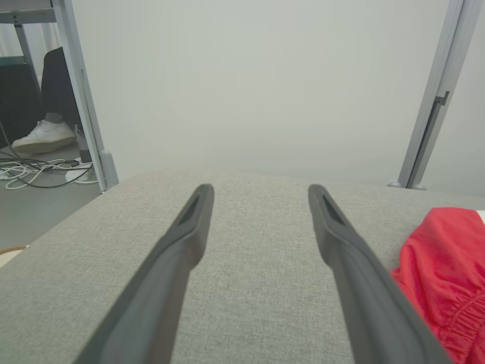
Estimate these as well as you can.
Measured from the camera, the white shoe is 130 centimeters away.
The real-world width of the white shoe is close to 16 centimeters.
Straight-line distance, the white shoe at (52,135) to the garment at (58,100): 22 centimeters.
